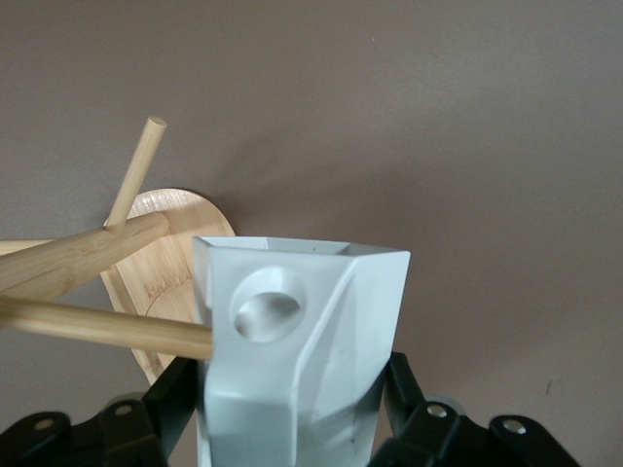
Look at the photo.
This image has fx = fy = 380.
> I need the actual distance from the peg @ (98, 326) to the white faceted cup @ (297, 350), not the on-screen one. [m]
0.059 m
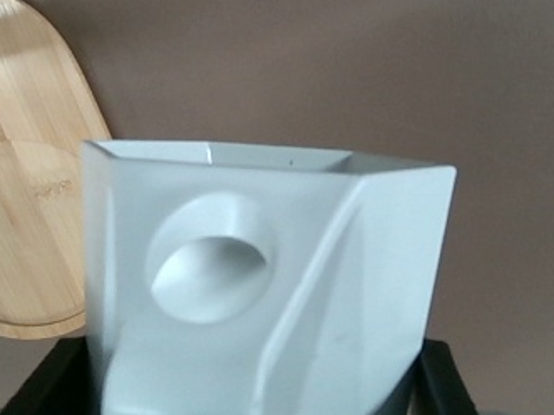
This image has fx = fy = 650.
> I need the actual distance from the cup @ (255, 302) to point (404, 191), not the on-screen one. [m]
0.035 m
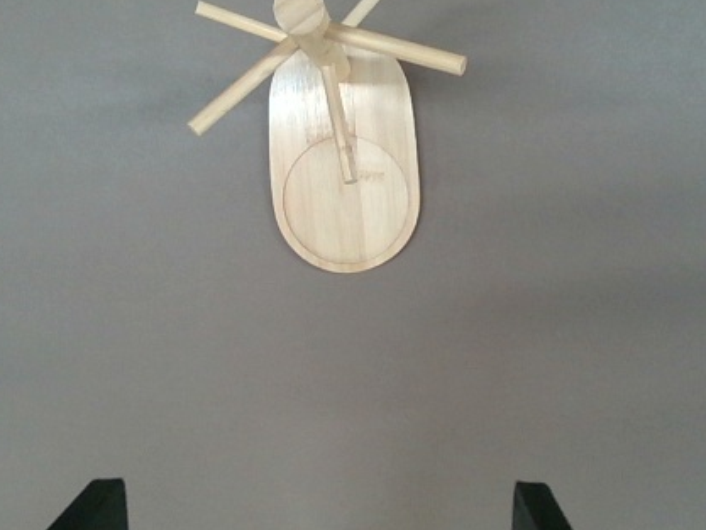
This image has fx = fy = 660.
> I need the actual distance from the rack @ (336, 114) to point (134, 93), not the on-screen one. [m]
0.262 m
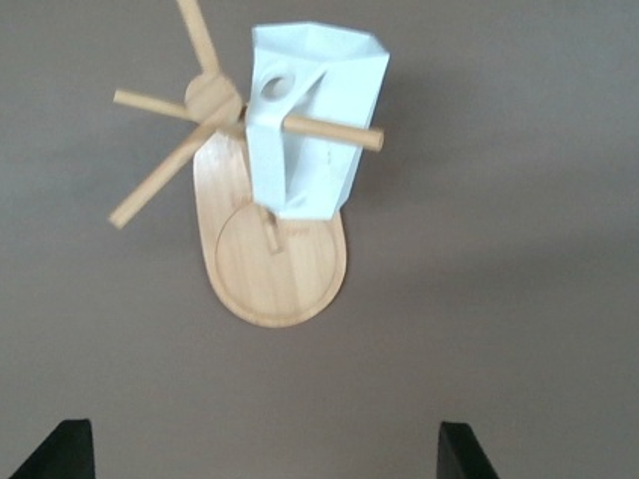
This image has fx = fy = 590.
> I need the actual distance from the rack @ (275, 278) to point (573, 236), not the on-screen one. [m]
0.298 m
